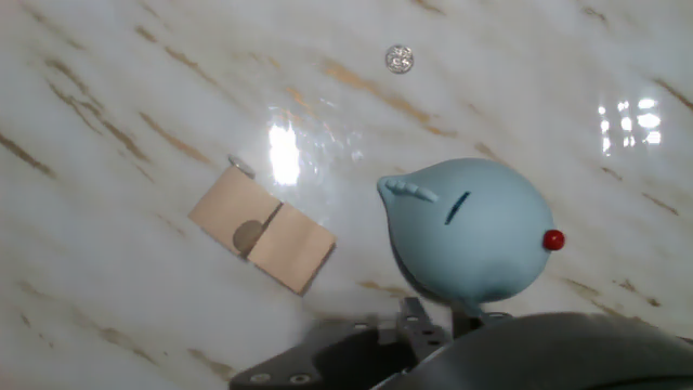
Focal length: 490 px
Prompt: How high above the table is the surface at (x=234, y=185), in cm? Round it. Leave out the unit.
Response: 5

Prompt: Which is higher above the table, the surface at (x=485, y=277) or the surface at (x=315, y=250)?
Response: surface at (x=485, y=277)

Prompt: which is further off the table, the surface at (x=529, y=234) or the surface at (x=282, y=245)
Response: surface at (x=529, y=234)

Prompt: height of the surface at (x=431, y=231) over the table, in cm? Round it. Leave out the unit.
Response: 9

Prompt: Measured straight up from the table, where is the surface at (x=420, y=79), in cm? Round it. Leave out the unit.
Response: 0

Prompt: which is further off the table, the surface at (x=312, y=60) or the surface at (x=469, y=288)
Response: surface at (x=469, y=288)

